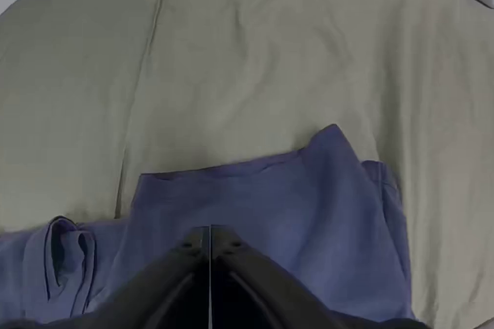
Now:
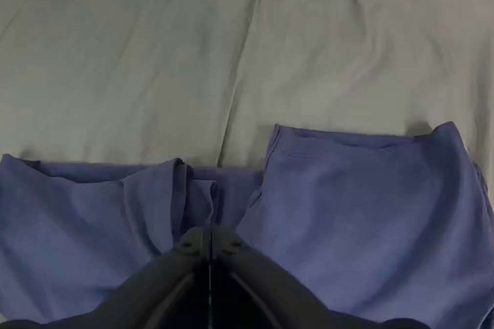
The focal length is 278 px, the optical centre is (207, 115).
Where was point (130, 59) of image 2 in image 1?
[54, 132]
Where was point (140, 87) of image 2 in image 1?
[61, 155]
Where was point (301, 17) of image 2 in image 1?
[186, 55]
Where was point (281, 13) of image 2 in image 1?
[169, 57]
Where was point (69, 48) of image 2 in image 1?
[13, 130]
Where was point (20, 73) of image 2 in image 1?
out of view
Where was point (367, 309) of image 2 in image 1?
out of view
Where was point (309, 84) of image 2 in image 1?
[191, 121]
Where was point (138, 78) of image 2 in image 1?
[60, 148]
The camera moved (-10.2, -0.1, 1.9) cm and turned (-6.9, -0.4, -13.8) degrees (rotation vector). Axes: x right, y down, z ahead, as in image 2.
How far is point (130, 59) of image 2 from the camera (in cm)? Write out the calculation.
Match in image 1: (54, 132)
Lens distortion: too large to triangulate
Estimated depth ≈ 30.2 cm
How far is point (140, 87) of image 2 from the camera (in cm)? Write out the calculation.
Match in image 1: (61, 155)
Lens distortion: too large to triangulate
Estimated depth ≈ 27.9 cm
